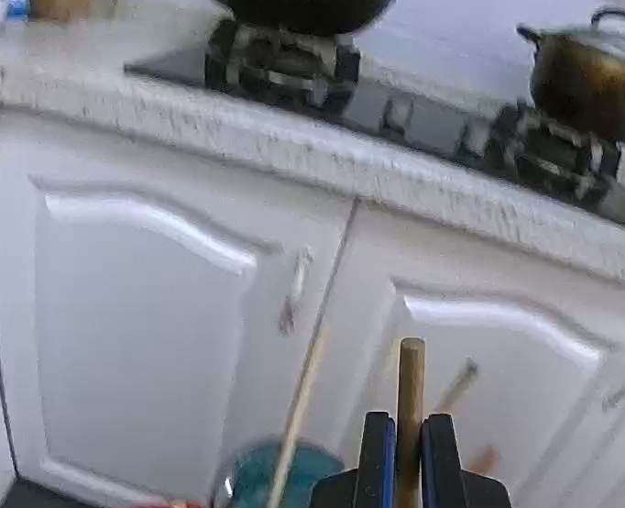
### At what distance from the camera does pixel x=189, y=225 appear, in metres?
0.630 m, roughly.

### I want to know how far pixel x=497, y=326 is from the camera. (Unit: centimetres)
Somewhere near 64.2 cm.

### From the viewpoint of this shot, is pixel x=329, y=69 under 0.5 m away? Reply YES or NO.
NO

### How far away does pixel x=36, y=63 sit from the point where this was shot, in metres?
Depth: 0.579 m.

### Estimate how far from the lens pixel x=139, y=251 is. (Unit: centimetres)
Maybe 64.8 cm.

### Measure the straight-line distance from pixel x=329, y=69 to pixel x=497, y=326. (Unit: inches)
Straight line: 18.5 in.

